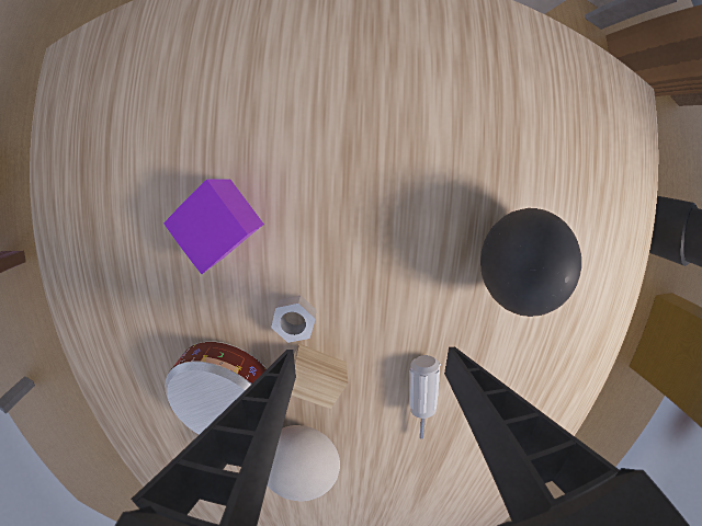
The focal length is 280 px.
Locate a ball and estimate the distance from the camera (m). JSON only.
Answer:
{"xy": [531, 262], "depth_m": 0.123}

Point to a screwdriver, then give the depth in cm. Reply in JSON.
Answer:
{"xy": [423, 388], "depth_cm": 18.3}

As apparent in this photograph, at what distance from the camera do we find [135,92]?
0.438 feet

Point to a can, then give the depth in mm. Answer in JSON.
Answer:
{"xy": [208, 381], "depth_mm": 158}

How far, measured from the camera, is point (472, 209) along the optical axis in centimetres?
17.3

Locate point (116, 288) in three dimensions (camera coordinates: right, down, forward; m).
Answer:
(-0.188, 0.021, 0.172)

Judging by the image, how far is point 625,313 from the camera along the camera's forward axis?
0.22 meters

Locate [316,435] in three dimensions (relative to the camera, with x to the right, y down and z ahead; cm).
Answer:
(-2.7, 13.3, 18.9)

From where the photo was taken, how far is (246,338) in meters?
0.19

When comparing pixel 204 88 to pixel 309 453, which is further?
pixel 309 453

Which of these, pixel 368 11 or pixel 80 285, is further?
pixel 80 285

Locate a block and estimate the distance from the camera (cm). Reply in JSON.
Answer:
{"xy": [318, 376], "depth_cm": 17.2}

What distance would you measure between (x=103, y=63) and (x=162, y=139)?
0.352 ft

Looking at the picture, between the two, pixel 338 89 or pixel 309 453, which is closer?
pixel 338 89

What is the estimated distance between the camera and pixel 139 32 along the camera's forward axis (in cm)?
11.8

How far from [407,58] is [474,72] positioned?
0.05m

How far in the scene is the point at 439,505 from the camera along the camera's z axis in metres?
0.28

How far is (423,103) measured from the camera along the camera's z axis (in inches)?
6.01

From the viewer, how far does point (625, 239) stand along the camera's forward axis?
18.9 cm

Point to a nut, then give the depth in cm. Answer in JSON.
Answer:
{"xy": [292, 329], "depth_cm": 18.1}

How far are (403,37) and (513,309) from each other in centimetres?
18.2

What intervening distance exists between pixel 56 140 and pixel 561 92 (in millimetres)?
423
